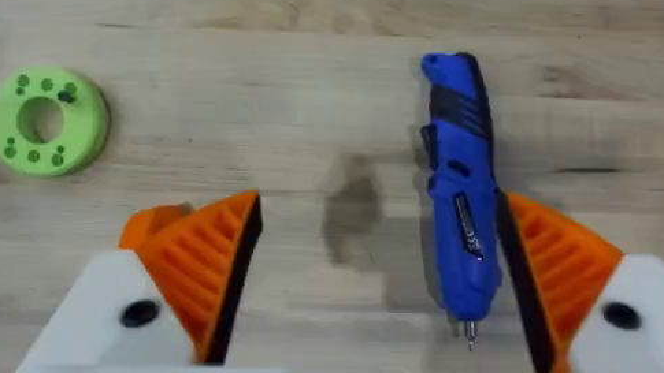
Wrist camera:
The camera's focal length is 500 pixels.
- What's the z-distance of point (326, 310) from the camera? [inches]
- That's 16.5 inches.
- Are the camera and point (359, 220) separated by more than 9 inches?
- Yes.
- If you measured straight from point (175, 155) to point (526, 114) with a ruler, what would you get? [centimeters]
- About 29.4 centimeters, straight-line.
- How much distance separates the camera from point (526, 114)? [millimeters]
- I'd say 404 millimeters.
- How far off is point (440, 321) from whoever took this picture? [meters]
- Roughly 0.411 meters.
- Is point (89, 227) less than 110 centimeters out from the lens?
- Yes.
